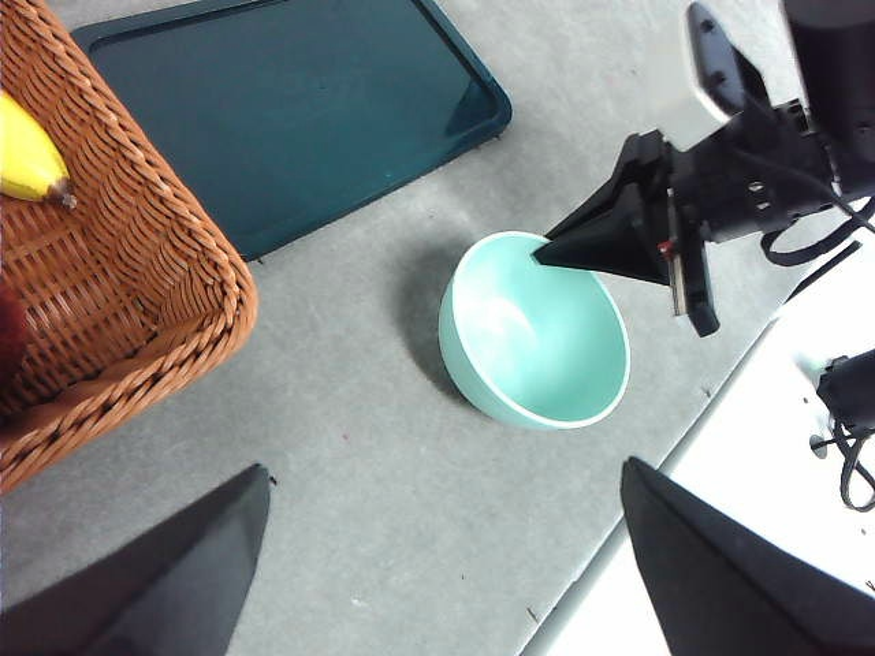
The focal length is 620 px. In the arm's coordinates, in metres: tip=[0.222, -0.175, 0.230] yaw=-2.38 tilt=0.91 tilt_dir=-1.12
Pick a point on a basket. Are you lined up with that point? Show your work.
Basket: pixel (137, 274)
Going straight down, the gripper lands at: (289, 587)
Error right in the image ~ -0.094 m
Error up in the image ~ 0.134 m
Image right, in the arm's axes = (cos(yaw), sin(yaw)) = (cos(-2.38), sin(-2.38)) = (-0.724, -0.690)
Image up, in the arm's axes = (-sin(yaw), cos(yaw)) = (0.690, -0.724)
Move = error right * image right + error up * image up = -0.094 * (-0.724, -0.690) + 0.134 * (0.690, -0.724) = (0.161, -0.032) m
Goal = tip + move = (0.222, -0.175) + (0.161, -0.032) = (0.383, -0.207) m
Length of the move = sqrt(0.161**2 + (-0.032)**2) = 0.164 m
Lined up (within 0.02 m)? 0.164 >= 0.02, so no
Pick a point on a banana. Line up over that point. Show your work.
Banana: pixel (29, 151)
Going straight down, the gripper lands at: (289, 587)
Error right in the image ~ -0.142 m
Error up in the image ~ 0.164 m
Image right, in the arm's axes = (cos(yaw), sin(yaw)) = (cos(-2.38), sin(-2.38)) = (-0.724, -0.690)
Image up, in the arm's axes = (-sin(yaw), cos(yaw)) = (0.690, -0.724)
Move = error right * image right + error up * image up = -0.142 * (-0.724, -0.690) + 0.164 * (0.690, -0.724) = (0.216, -0.021) m
Goal = tip + move = (0.222, -0.175) + (0.216, -0.021) = (0.438, -0.196) m
Length of the move = sqrt(0.216**2 + (-0.021)**2) = 0.217 m
Lined up before the move (within 0.02 m)? 0.217 >= 0.02, so no
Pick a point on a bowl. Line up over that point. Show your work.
Bowl: pixel (533, 336)
Going straight down, the gripper lands at: (289, 587)
Error right in the image ~ 0.138 m
Error up in the image ~ 0.155 m
Image right, in the arm's axes = (cos(yaw), sin(yaw)) = (cos(-2.38), sin(-2.38)) = (-0.724, -0.690)
Image up, in the arm's axes = (-sin(yaw), cos(yaw)) = (0.690, -0.724)
Move = error right * image right + error up * image up = 0.138 * (-0.724, -0.690) + 0.155 * (0.690, -0.724) = (0.007, -0.207) m
Goal = tip + move = (0.222, -0.175) + (0.007, -0.207) = (0.229, -0.382) m
Length of the move = sqrt(0.007**2 + (-0.207)**2) = 0.207 m
Lined up before the move (within 0.02 m)? 0.207 >= 0.02, so no
